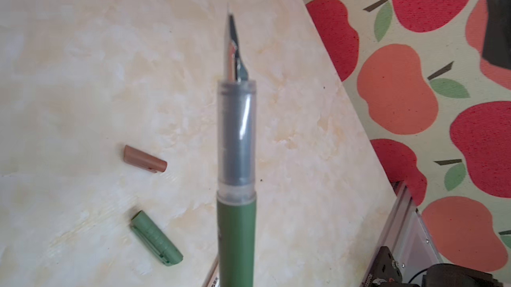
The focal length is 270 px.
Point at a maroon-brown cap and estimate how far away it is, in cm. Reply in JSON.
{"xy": [134, 156], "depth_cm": 24.8}
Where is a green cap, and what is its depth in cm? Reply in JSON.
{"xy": [145, 229], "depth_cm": 23.7}
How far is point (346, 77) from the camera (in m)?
0.631
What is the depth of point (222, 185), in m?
0.076
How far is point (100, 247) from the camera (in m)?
0.221
